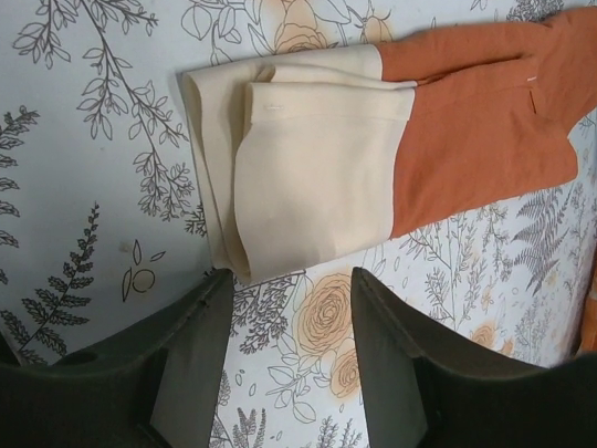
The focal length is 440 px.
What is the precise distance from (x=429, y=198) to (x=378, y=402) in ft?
0.389

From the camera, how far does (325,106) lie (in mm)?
147

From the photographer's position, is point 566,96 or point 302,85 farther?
point 566,96

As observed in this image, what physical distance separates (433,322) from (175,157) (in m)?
0.086

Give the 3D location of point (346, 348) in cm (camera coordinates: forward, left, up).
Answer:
(21.0, -2.3, -6.0)

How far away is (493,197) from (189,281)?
0.568ft

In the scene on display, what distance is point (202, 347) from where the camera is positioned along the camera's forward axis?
105 mm

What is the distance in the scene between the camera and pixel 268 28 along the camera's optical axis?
0.139 meters

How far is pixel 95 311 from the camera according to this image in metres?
0.126

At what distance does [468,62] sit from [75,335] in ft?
0.642

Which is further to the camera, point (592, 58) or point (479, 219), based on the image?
point (592, 58)

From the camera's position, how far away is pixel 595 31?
277 millimetres

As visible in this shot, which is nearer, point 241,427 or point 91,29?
point 91,29

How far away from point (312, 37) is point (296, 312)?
0.107 m

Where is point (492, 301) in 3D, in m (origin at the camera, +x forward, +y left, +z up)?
(0.308, -0.137, -0.055)

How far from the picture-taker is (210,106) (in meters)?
0.127

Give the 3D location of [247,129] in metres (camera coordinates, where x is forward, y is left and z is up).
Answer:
(0.134, 0.016, 0.029)

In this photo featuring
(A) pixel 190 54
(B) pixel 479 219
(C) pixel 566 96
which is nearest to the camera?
(A) pixel 190 54

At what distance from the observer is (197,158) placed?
13.5cm

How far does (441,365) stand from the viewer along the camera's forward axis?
68mm

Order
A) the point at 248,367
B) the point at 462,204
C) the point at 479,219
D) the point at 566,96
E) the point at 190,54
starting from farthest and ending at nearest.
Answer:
the point at 566,96
the point at 479,219
the point at 462,204
the point at 248,367
the point at 190,54

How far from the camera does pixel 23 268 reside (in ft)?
0.364

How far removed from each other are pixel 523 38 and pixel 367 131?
12.1 centimetres
